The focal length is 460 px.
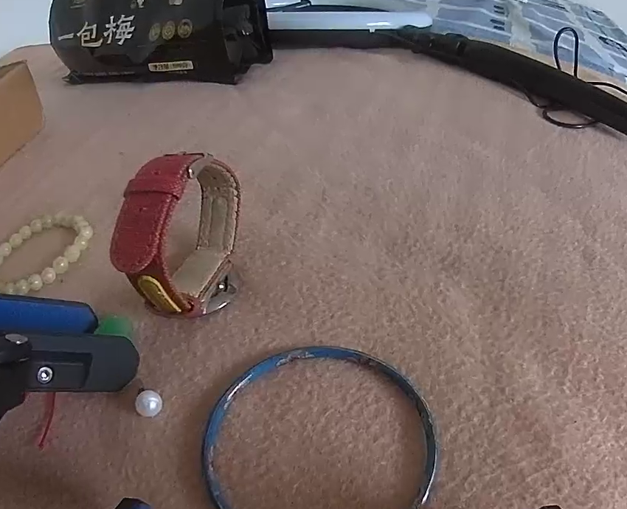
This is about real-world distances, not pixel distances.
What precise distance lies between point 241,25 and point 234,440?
1.072 ft

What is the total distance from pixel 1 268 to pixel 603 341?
28.2cm

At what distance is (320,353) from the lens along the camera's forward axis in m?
0.149

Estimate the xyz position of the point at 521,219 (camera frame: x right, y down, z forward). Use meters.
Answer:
(0.099, -0.021, 0.204)

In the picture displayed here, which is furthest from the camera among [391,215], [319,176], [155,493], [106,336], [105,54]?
[105,54]

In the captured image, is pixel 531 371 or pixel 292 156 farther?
pixel 292 156

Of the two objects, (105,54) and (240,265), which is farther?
(105,54)

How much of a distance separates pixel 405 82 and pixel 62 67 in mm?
424

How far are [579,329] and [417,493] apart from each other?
0.094 metres

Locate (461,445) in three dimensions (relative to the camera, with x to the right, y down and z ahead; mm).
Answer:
(45, 56, 123)

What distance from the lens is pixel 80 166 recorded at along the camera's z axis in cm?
26.6

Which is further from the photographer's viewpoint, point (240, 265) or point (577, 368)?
point (240, 265)

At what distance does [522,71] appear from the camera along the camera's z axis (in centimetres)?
33.4

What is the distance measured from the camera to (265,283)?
0.576 ft

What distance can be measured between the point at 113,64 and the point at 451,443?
42.1 centimetres

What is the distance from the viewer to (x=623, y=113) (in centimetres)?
29.1

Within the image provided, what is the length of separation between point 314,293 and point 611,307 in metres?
0.125

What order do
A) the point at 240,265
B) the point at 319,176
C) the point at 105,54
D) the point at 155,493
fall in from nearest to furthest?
the point at 155,493, the point at 240,265, the point at 319,176, the point at 105,54

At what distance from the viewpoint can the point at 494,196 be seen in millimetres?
218

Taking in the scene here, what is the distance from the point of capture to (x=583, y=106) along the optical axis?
309 millimetres

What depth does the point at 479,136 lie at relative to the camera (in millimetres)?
270

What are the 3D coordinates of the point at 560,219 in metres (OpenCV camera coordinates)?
(0.123, -0.024, 0.206)

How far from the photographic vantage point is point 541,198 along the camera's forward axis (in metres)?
0.220
